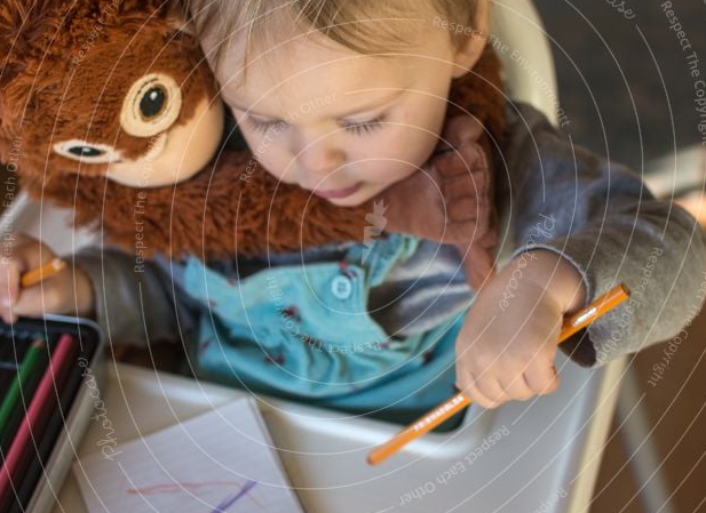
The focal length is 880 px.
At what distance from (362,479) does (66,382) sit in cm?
15

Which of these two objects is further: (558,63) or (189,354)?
(558,63)

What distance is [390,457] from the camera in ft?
1.39

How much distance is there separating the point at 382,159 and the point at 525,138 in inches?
2.9

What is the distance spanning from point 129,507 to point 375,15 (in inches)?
9.8

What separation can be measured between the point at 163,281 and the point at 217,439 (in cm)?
11

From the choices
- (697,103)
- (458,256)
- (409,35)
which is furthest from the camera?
(697,103)

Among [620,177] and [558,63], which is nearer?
[620,177]

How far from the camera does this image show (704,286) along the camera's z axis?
419 millimetres

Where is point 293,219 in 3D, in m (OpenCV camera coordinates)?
(-0.03, -0.02, 0.44)

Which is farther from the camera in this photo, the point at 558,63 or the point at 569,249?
the point at 558,63

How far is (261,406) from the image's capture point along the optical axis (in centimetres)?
45

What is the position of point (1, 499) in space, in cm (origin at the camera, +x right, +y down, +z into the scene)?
(-15, 11, 39)

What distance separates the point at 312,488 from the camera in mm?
417

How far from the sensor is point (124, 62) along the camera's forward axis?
0.37 meters

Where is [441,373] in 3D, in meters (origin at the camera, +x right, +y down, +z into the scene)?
(0.05, 0.06, 0.46)

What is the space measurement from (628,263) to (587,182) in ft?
0.15

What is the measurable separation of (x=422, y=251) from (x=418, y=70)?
0.33 ft

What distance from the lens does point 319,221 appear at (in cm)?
44

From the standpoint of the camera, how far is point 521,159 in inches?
16.7

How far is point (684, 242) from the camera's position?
0.41m

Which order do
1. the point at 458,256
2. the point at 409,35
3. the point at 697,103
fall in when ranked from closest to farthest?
the point at 409,35, the point at 458,256, the point at 697,103

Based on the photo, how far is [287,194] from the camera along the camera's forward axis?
437mm
